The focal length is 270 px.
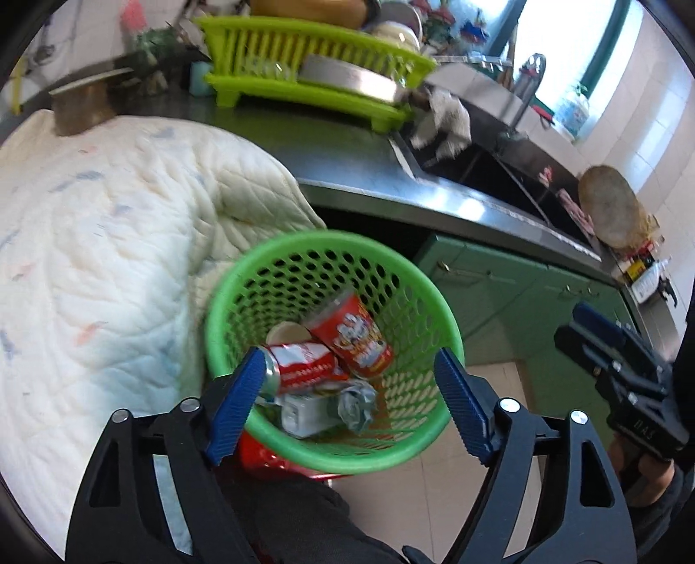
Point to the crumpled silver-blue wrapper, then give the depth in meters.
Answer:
(356, 406), 0.326 meters

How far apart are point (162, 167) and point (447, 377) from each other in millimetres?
301

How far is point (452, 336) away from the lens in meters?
0.289

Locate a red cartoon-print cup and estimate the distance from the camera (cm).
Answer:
(352, 339), 32.4 cm

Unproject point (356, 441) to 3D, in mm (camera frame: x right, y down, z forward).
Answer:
(8, 199, 288)

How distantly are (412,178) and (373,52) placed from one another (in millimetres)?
232

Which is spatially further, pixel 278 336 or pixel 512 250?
pixel 512 250

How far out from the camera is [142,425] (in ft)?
0.192

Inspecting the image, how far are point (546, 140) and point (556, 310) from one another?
25.70 inches

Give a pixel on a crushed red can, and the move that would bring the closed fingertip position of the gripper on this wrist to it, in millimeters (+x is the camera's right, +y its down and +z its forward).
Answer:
(300, 369), offset (-58, 70, 169)

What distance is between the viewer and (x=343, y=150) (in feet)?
1.175

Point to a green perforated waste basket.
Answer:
(417, 304)

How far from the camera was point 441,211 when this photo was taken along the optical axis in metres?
0.339

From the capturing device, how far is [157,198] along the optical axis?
0.189m

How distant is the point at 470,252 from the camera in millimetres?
410

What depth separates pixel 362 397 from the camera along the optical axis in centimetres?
32.9

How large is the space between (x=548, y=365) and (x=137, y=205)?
143.8 cm

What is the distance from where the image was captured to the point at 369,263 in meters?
0.349

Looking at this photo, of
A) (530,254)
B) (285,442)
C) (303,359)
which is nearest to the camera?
(285,442)

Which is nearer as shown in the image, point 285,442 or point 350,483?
point 285,442

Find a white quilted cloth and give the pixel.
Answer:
(109, 260)

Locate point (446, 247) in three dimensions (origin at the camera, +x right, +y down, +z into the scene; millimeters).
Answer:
(149, -52, 396)
